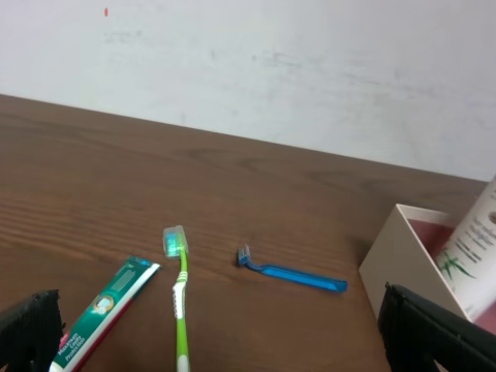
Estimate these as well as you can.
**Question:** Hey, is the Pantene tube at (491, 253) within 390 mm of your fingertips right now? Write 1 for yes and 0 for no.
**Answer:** 1

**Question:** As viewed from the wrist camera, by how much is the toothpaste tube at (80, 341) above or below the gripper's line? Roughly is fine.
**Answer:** Down by 122 mm.

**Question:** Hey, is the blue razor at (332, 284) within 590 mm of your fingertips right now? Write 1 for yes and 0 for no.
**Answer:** 1

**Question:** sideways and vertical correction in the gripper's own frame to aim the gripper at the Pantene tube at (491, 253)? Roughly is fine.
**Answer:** Right by 194 mm / down by 72 mm.

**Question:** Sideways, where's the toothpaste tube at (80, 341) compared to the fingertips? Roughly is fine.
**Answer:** Left by 91 mm.

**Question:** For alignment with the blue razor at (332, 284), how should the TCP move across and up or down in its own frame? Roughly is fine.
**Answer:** Right by 116 mm / down by 160 mm.

